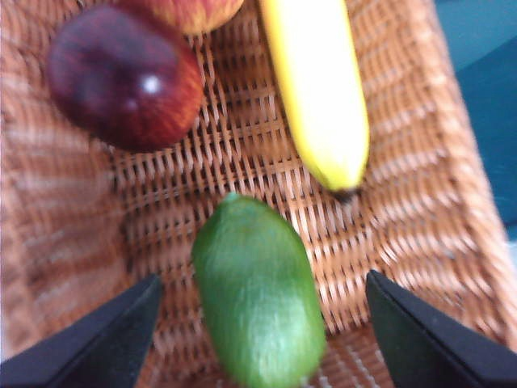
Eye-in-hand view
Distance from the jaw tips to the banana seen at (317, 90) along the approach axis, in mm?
Roughly 79 mm
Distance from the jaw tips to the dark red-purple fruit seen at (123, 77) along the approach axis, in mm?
Roughly 49 mm
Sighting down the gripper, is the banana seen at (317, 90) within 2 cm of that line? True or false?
False
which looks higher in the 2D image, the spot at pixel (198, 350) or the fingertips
The fingertips
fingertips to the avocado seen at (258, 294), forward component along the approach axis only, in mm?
Roughly 15 mm
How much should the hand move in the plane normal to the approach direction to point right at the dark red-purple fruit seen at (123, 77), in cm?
Left by 5.7 cm, up by 6.3 cm
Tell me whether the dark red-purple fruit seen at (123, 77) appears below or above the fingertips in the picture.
Above
